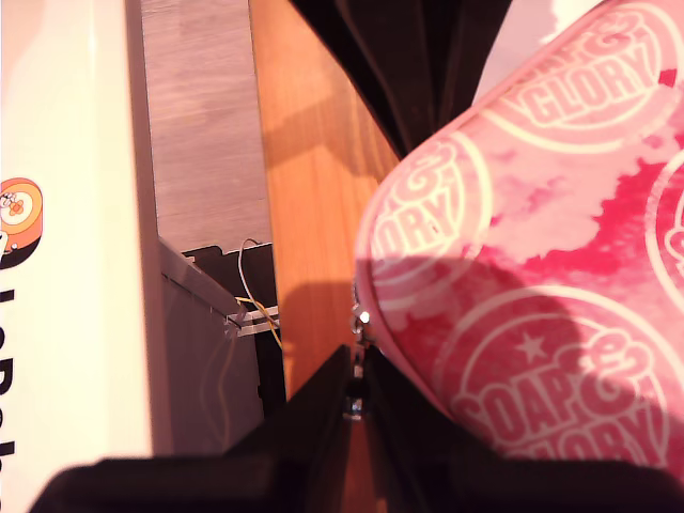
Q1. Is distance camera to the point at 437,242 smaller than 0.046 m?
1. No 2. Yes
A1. 1

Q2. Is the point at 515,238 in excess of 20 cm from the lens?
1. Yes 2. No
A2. 2

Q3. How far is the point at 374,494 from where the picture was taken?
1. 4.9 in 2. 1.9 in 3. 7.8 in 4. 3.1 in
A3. 3

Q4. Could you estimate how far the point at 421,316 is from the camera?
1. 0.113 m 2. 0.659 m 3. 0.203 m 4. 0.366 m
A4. 1

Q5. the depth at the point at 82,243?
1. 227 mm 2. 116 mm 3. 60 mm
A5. 1

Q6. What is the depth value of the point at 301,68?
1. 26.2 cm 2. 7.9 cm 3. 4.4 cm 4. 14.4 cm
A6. 1

